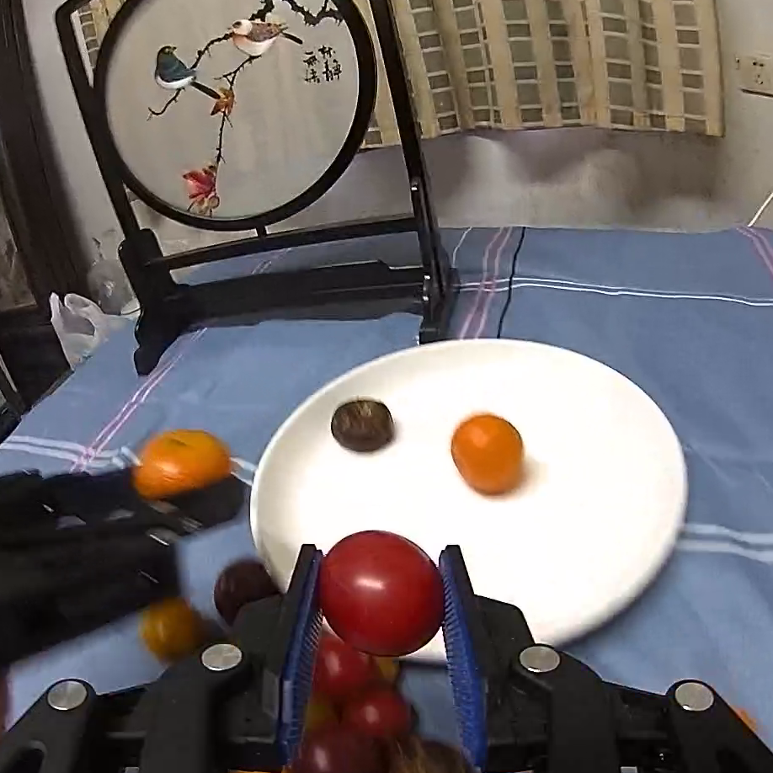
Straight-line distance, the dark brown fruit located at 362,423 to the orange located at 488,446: 4 inches.
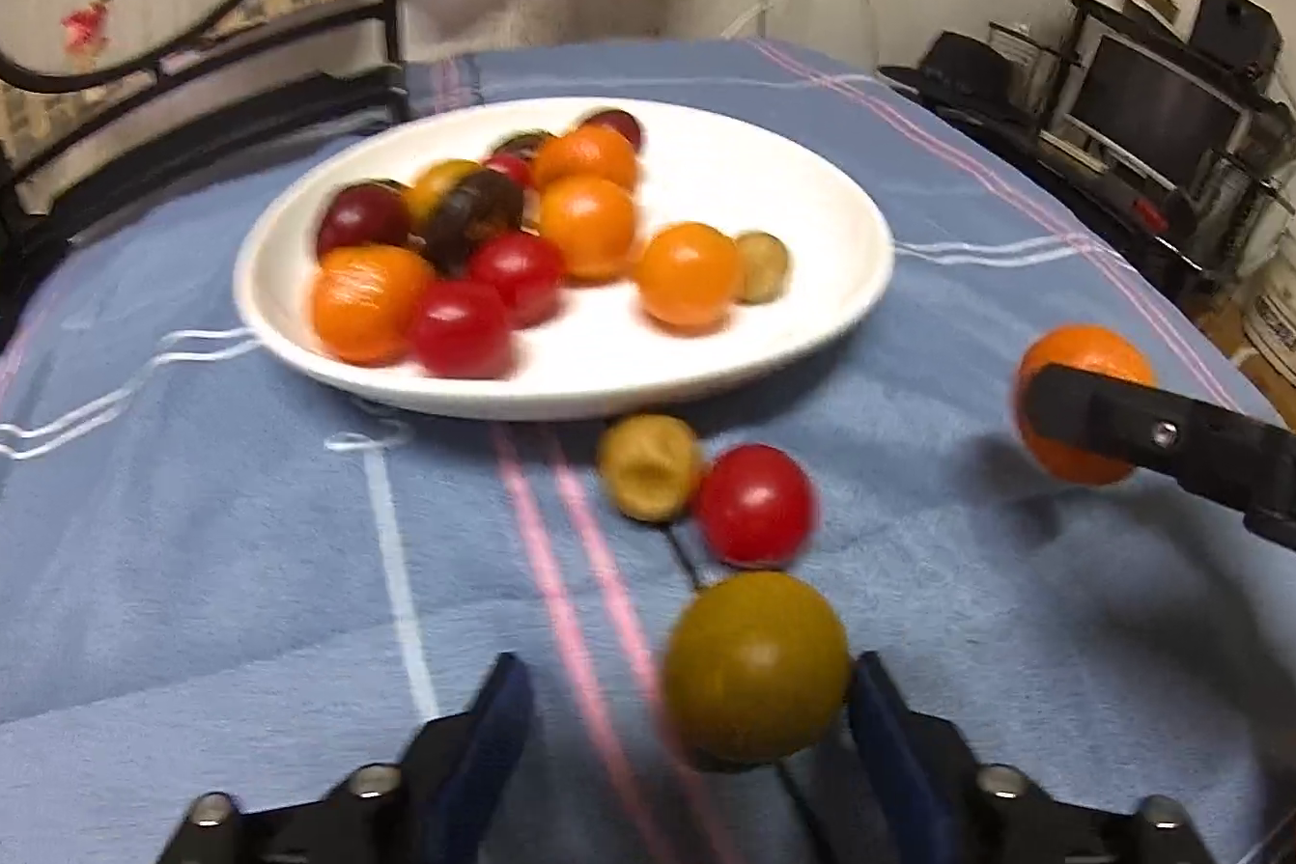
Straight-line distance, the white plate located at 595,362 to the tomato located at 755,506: 3 inches.
